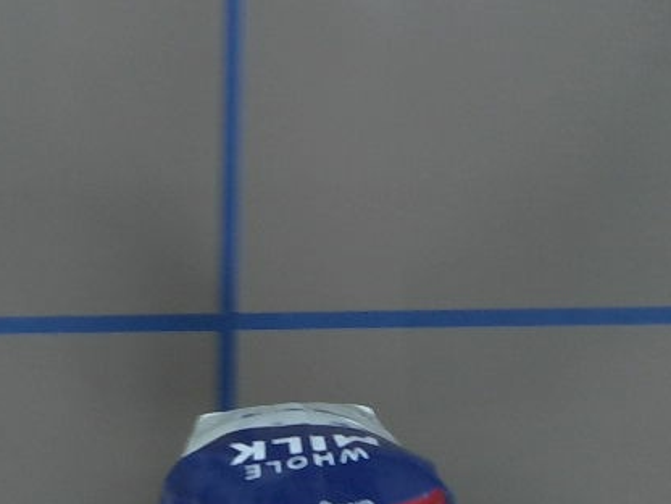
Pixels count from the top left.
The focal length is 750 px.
estimated depth of pixel [584, 197]: 44.8 cm
estimated depth of pixel [215, 130]: 43.6 cm
estimated depth of pixel [597, 36]: 45.9 cm
estimated depth of pixel [425, 386]: 43.1 cm
